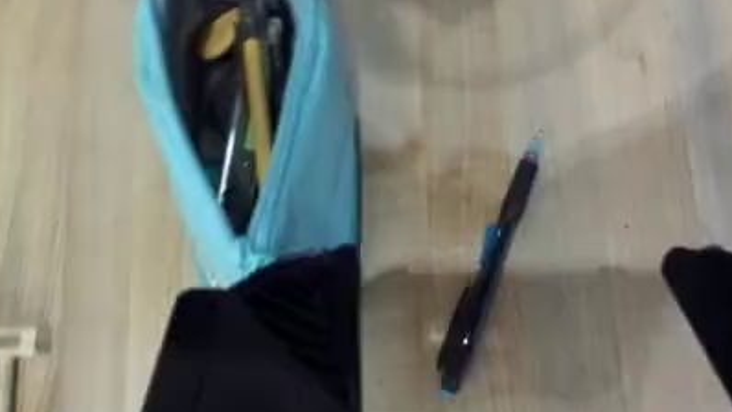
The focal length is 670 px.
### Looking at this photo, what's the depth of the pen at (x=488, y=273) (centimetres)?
35.1

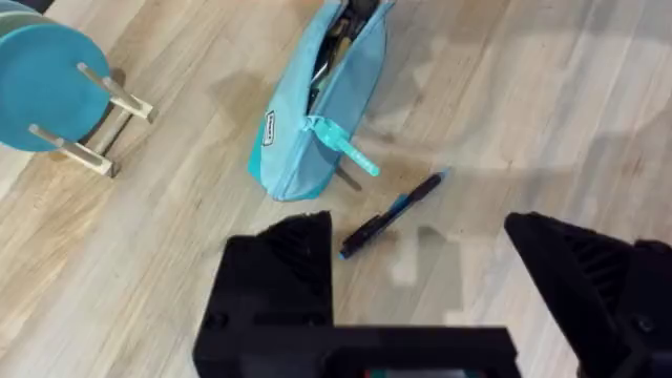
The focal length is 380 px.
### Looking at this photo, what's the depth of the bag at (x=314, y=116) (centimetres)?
29.9

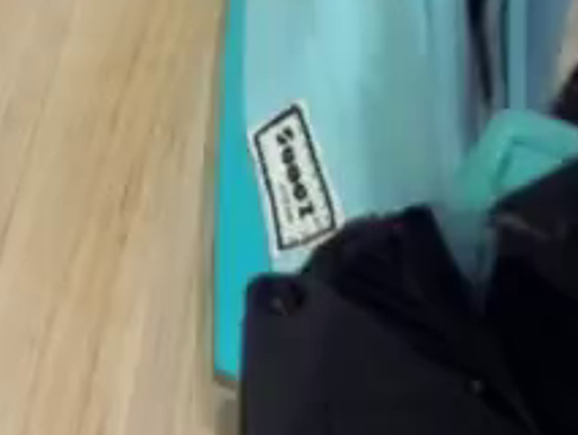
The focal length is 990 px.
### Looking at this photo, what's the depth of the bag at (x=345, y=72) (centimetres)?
17.9

